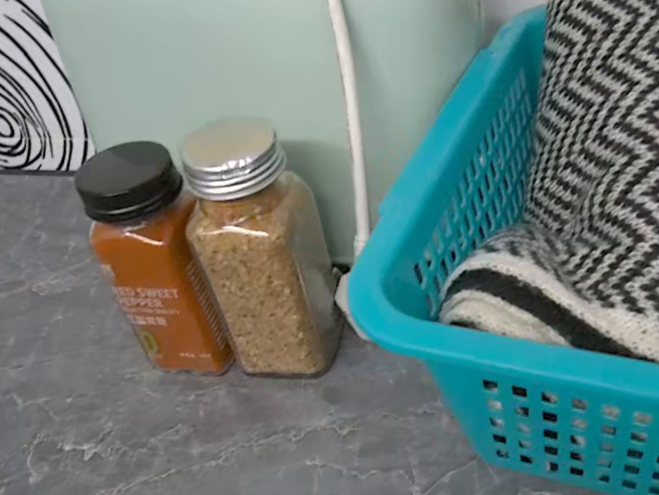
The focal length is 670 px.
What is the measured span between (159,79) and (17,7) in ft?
0.80

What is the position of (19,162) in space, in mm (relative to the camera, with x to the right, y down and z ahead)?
(-249, -58, 643)

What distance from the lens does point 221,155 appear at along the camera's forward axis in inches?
11.95

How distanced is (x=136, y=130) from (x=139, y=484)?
6.97 inches

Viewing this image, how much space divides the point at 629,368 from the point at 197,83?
263mm

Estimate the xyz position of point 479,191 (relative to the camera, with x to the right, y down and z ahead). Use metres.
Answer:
(0.072, -0.023, 0.316)

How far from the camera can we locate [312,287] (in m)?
0.34

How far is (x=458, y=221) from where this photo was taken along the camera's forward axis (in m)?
0.29

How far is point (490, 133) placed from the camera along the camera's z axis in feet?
1.08

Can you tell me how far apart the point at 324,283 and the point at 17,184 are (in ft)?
1.09

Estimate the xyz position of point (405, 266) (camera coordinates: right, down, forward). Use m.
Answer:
(0.030, 0.008, 0.254)

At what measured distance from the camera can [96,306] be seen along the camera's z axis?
442 millimetres

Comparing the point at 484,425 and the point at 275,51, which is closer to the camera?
the point at 484,425

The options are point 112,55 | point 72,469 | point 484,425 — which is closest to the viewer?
point 484,425

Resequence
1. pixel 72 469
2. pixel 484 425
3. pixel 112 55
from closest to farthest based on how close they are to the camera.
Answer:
pixel 484 425
pixel 72 469
pixel 112 55

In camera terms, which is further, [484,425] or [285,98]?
[285,98]

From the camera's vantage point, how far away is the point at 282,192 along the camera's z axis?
317 millimetres

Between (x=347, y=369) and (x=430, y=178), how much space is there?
0.12 meters

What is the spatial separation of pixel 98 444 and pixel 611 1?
32.1cm

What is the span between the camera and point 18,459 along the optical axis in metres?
0.36

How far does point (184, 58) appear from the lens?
1.211ft

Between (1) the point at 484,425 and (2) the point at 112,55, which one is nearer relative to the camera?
(1) the point at 484,425

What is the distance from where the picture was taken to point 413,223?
25.9cm
